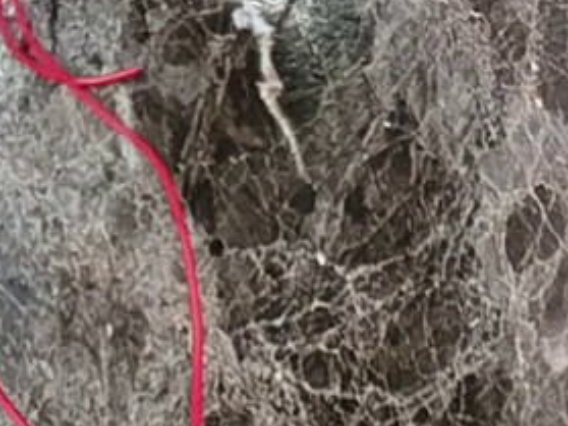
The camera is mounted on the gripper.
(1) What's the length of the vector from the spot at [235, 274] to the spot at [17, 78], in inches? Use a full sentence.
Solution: The straight-line distance between the spot at [235, 274] and the spot at [17, 78] is 2.5 in.
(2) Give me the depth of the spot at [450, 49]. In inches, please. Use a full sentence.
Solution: From the viewpoint of this photo, the spot at [450, 49] is 6.1 in away.
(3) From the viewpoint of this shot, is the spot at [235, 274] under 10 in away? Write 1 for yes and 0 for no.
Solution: 1
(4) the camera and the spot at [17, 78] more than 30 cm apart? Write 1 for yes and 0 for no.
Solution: 0
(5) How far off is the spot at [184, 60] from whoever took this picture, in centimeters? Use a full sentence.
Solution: The z-distance from the camera to the spot at [184, 60] is 14.8 cm.
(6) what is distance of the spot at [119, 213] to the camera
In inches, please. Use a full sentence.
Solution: In this image, the depth of the spot at [119, 213] is roughly 5.6 in.
